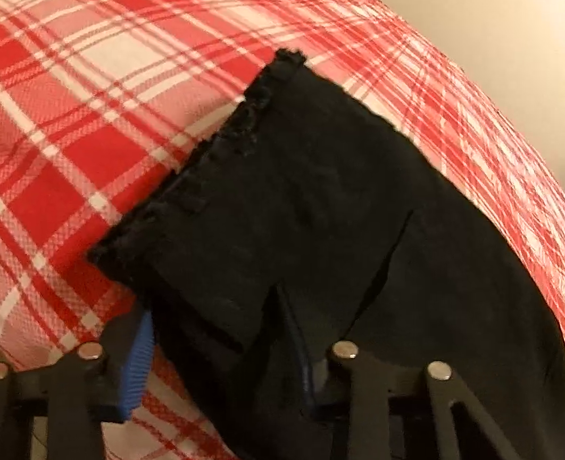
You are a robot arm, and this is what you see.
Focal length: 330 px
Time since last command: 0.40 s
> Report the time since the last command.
0.40 s
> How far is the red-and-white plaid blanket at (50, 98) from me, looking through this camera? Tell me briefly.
About 141 mm.
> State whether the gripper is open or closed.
The gripper looks open, with its fingers spread apart.
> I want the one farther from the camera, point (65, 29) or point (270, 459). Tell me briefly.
point (65, 29)
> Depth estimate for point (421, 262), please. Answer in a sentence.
I'd estimate 145 mm.
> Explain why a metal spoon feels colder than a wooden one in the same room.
Metal conducts heat away from your hand faster than wood does.
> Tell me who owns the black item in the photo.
Can't tell from the photo.
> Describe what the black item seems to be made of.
It seems to be made of soft fabric.
